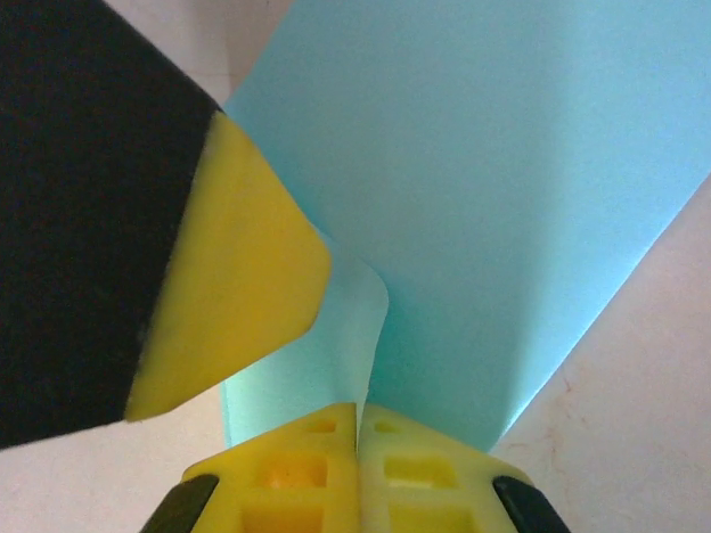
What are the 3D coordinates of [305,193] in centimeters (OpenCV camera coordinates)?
(-1.2, -1.7, 10.6)

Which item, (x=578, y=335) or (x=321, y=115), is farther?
(x=321, y=115)

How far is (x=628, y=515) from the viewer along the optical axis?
0.079 meters

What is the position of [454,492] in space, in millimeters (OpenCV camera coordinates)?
(13, 31, 60)

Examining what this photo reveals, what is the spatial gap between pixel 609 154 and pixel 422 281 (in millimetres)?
43

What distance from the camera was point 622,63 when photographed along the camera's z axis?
85 mm

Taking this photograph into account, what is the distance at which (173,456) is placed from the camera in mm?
113

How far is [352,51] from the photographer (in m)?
0.105

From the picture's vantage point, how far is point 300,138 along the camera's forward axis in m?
0.108

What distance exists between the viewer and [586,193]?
86mm

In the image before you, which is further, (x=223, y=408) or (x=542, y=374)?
(x=223, y=408)

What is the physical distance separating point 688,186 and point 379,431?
0.232 feet

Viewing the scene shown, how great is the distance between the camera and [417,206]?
0.097m

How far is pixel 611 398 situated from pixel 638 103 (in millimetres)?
55

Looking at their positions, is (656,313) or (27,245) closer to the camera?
(27,245)

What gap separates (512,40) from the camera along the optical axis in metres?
0.093

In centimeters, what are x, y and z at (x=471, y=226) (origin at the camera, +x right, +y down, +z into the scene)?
(2.4, -0.8, 9.3)

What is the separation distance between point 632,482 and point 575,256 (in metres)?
0.041

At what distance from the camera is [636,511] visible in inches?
3.10

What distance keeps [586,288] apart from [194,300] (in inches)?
2.76

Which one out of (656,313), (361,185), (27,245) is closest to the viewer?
(27,245)

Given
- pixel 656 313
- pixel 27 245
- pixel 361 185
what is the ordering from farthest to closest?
pixel 361 185 → pixel 656 313 → pixel 27 245

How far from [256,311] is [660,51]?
3.43 inches
